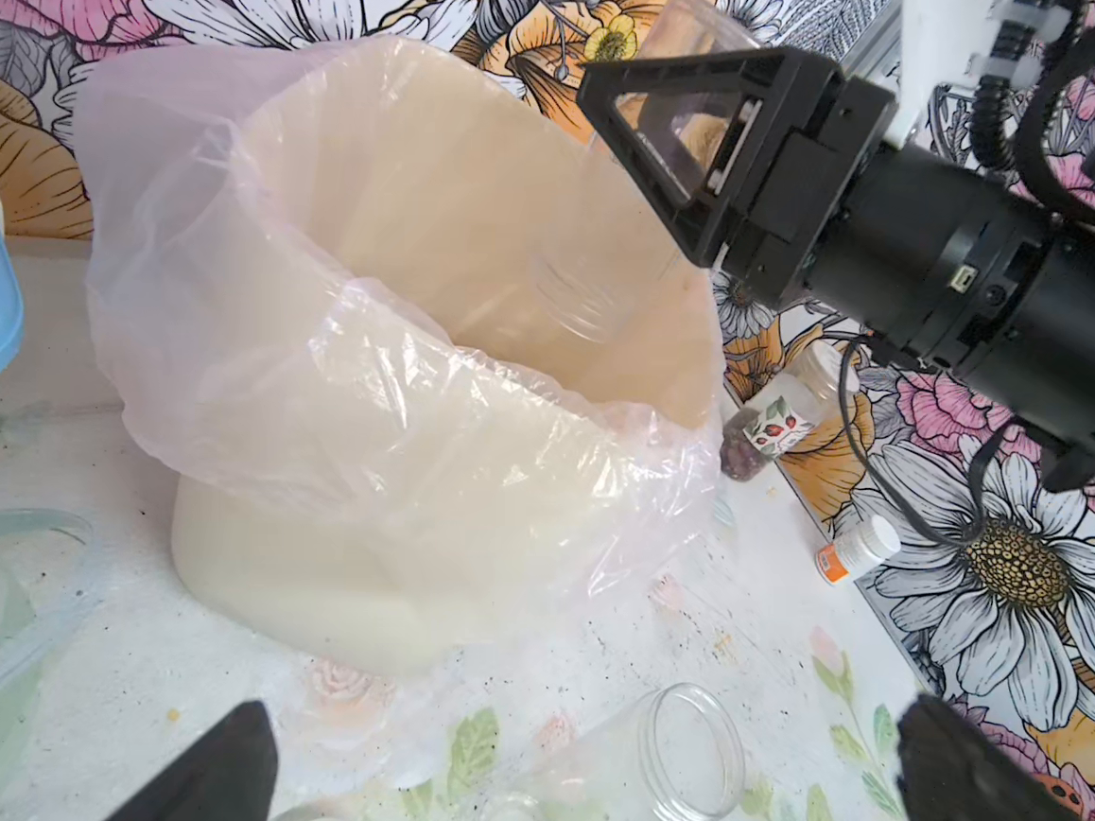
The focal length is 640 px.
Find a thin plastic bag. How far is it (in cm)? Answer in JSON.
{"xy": [437, 465], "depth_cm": 21.3}
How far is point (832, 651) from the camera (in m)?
0.646
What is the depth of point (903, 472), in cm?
78.3
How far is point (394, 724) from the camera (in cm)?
37.9
